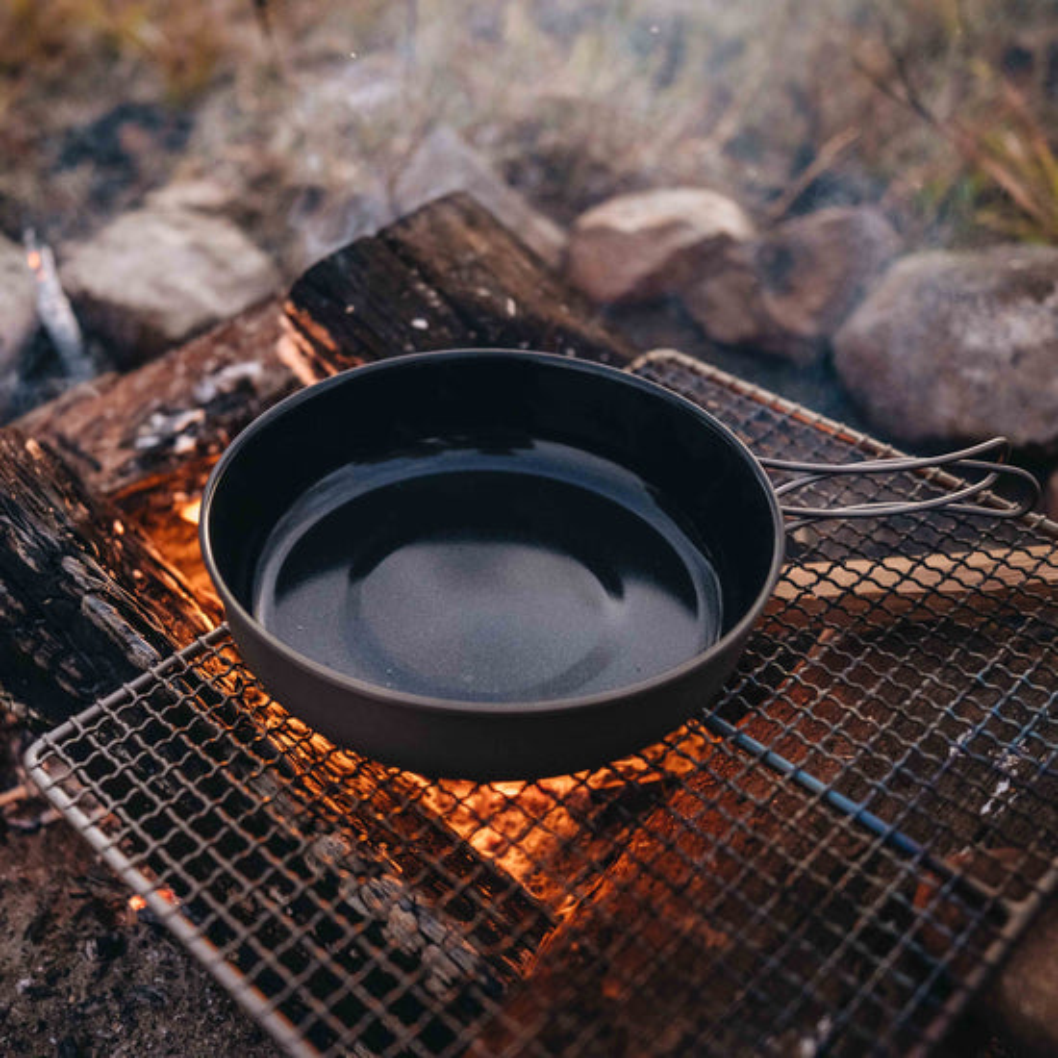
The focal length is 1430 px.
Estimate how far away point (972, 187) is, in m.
0.920
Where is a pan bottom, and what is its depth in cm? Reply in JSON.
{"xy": [489, 578], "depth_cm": 46.3}
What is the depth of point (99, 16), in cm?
111.7
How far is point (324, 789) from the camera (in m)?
0.431
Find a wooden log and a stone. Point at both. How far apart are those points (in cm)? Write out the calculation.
Wooden log: at (437, 295), depth: about 64.3 cm
Stone: at (162, 279), depth: about 83.6 cm
Difference across the image: about 17.7 cm
Depth difference = 83.6 - 64.3 = 19.3 cm
Straight-line distance = sqrt(difference across the image^2 + depth difference^2) = sqrt(17.7^2 + 19.3^2) = 26.2 cm
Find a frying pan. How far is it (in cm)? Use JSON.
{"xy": [501, 558], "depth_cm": 47.0}
